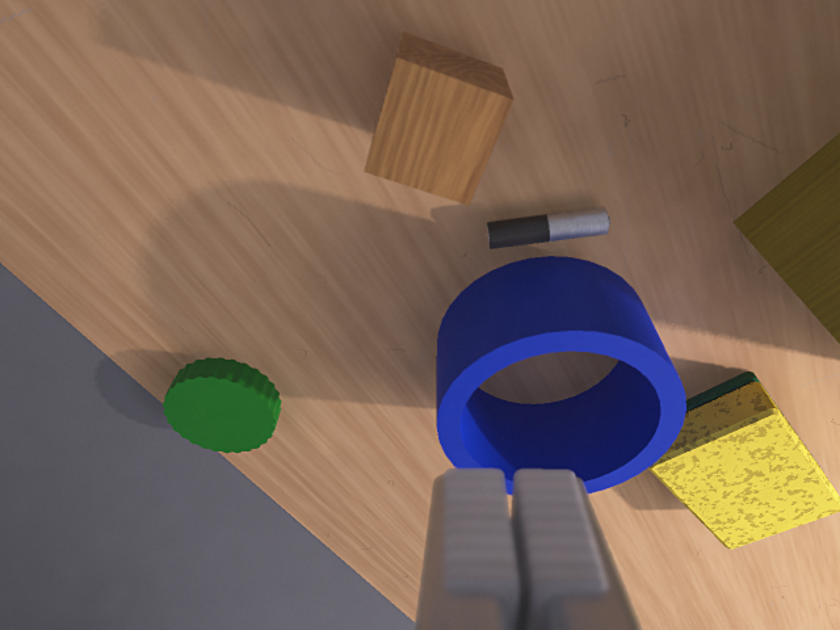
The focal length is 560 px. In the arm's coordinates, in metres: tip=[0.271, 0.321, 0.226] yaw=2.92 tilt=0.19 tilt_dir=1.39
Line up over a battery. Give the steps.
Battery: pixel (547, 227)
Spot straight below the gripper: (467, 163)
Error right in the picture ≈ 0.030 m
Error up in the picture ≈ -0.021 m
Picture right, in the arm's axes = (cos(yaw), sin(yaw)) = (cos(2.92), sin(2.92)) = (-0.976, 0.220)
Picture up, in the arm's axes = (-sin(yaw), cos(yaw)) = (-0.220, -0.976)
Move = error right * picture right + error up * picture up = 0.030 * (-0.976, 0.220) + (-0.021) * (-0.220, -0.976) = (-0.025, 0.027) m
Target = tip + move = (0.271, 0.321) + (-0.025, 0.027) = (0.246, 0.348) m
Distance to move = sqrt((-0.025)^2 + 0.027^2) = 0.037 m
Lined up already (within 0.02 m)? 0.037 >= 0.02, so no
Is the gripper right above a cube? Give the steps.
Cube: pixel (439, 120)
Spot straight below the gripper: (467, 163)
Error right in the picture ≈ -0.010 m
Error up in the picture ≈ 0.027 m
Picture right, in the arm's axes = (cos(yaw), sin(yaw)) = (cos(2.92), sin(2.92)) = (-0.976, 0.220)
Picture up, in the arm's axes = (-sin(yaw), cos(yaw)) = (-0.220, -0.976)
Move = error right * picture right + error up * picture up = -0.010 * (-0.976, 0.220) + 0.027 * (-0.220, -0.976) = (0.004, -0.029) m
Target = tip + move = (0.271, 0.321) + (0.004, -0.029) = (0.275, 0.292) m
Distance to move = sqrt(0.004^2 + (-0.029)^2) = 0.029 m
Lined up (within 0.02 m)? 0.029 >= 0.02, so no
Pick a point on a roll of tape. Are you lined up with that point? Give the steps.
Roll of tape: pixel (550, 320)
Spot straight below the gripper: (467, 163)
Error right in the picture ≈ 0.028 m
Error up in the picture ≈ -0.040 m
Picture right, in the arm's axes = (cos(yaw), sin(yaw)) = (cos(2.92), sin(2.92)) = (-0.976, 0.220)
Picture up, in the arm's axes = (-sin(yaw), cos(yaw)) = (-0.220, -0.976)
Move = error right * picture right + error up * picture up = 0.028 * (-0.976, 0.220) + (-0.040) * (-0.220, -0.976) = (-0.019, 0.045) m
Target = tip + move = (0.271, 0.321) + (-0.019, 0.045) = (0.252, 0.366) m
Distance to move = sqrt((-0.019)^2 + 0.045^2) = 0.049 m
Lined up (within 0.02 m)? 0.049 >= 0.02, so no
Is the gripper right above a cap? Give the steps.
Cap: pixel (222, 406)
Spot straight below the gripper: (467, 163)
Error right in the picture ≈ -0.113 m
Error up in the picture ≈ -0.113 m
Picture right, in the arm's axes = (cos(yaw), sin(yaw)) = (cos(2.92), sin(2.92)) = (-0.976, 0.220)
Picture up, in the arm's axes = (-sin(yaw), cos(yaw)) = (-0.220, -0.976)
Move = error right * picture right + error up * picture up = -0.113 * (-0.976, 0.220) + (-0.113) * (-0.220, -0.976) = (0.135, 0.085) m
Target = tip + move = (0.271, 0.321) + (0.135, 0.085) = (0.406, 0.406) m
Distance to move = sqrt(0.135^2 + 0.085^2) = 0.160 m
Lined up (within 0.02 m)? 0.160 >= 0.02, so no
